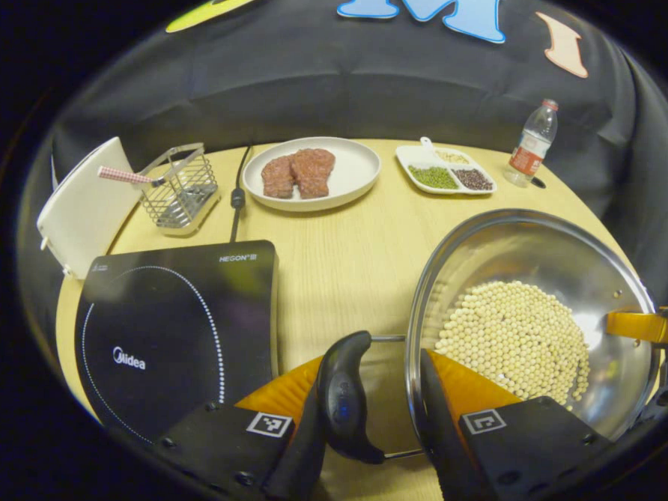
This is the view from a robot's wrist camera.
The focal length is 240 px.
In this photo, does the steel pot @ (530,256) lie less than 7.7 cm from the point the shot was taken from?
No
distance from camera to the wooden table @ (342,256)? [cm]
About 25 cm from the camera.
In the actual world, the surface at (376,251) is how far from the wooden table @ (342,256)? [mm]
I'd say 37 mm.
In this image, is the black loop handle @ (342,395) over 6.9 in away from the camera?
No
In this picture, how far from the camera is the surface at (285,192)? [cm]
About 31 cm.
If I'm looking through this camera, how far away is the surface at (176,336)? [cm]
Looks like 13 cm.
